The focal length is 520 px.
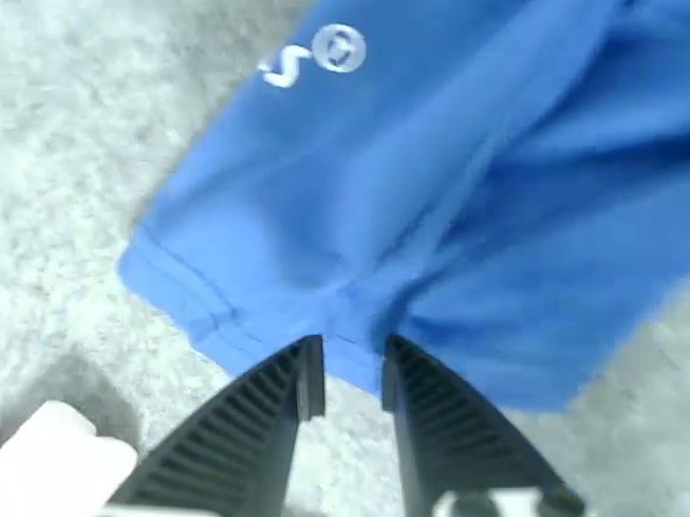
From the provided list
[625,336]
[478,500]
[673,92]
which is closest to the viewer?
[478,500]

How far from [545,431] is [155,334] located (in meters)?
0.15

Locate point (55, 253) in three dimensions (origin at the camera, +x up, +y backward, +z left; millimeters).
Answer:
(2, -188, 103)

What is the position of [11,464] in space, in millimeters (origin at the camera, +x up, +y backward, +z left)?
(-72, -184, 116)

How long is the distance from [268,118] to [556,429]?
0.520ft

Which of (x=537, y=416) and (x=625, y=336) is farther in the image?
(x=537, y=416)

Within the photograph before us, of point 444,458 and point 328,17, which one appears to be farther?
point 328,17

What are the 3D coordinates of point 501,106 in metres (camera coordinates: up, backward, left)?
(0.044, -0.150, -0.045)

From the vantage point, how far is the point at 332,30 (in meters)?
0.15

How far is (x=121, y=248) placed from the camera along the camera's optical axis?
18.6 centimetres

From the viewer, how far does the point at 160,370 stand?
0.20 metres

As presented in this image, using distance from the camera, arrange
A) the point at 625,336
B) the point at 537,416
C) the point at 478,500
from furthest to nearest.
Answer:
the point at 537,416
the point at 625,336
the point at 478,500

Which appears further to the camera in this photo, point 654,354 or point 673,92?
point 654,354

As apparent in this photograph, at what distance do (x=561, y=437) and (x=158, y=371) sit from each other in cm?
15.9

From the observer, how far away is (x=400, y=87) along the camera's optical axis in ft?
0.51

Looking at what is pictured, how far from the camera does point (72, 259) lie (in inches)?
7.41

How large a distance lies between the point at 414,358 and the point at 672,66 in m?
0.11

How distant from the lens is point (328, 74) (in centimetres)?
15.9

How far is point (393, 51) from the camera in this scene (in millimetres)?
153

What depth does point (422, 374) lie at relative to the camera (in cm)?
11.5

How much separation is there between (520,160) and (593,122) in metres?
0.02

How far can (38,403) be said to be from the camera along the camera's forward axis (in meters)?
0.21

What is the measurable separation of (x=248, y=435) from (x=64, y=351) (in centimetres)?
13.7
